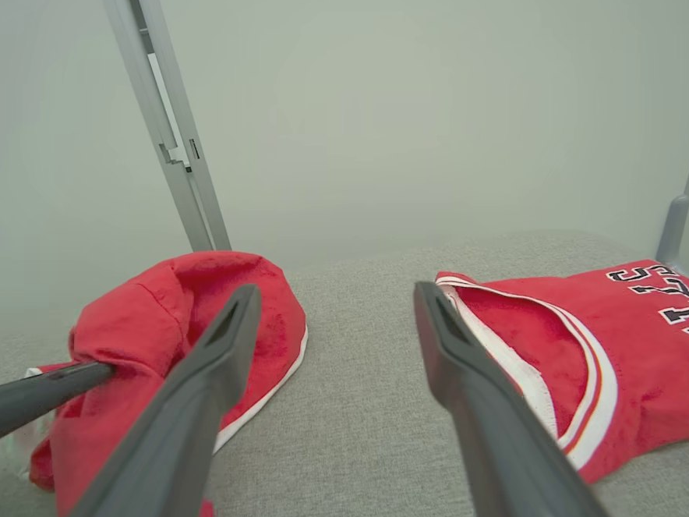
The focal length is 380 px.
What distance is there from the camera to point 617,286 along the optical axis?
0.316 meters

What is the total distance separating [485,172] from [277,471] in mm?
683

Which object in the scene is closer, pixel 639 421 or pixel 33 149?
pixel 639 421

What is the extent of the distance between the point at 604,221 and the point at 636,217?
0.238ft

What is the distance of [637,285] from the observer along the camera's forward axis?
32.0cm

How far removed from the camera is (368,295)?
1.305 ft

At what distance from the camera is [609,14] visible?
2.161 ft

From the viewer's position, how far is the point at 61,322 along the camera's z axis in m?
0.426

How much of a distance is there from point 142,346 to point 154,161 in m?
0.579

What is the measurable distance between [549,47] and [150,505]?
828mm

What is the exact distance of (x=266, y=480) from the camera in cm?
22.8

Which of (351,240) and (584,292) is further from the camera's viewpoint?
(351,240)

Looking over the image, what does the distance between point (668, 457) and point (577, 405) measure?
6.0 centimetres

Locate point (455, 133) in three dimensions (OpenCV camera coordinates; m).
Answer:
(0.203, -0.229, 0.721)

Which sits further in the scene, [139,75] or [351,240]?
[351,240]

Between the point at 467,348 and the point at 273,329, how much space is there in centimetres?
22.5

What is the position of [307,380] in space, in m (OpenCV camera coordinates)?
(-0.029, 0.094, 0.295)

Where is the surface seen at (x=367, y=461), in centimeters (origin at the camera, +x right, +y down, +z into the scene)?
(1.4, 12.4, 23.4)

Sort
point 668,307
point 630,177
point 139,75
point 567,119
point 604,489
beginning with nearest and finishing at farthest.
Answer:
1. point 604,489
2. point 668,307
3. point 139,75
4. point 567,119
5. point 630,177

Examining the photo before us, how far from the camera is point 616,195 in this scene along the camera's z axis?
0.814m

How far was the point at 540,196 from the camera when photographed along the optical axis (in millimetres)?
796

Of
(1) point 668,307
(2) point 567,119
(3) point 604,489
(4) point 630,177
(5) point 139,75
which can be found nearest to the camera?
(3) point 604,489

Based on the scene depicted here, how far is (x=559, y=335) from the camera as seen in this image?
27.2 centimetres
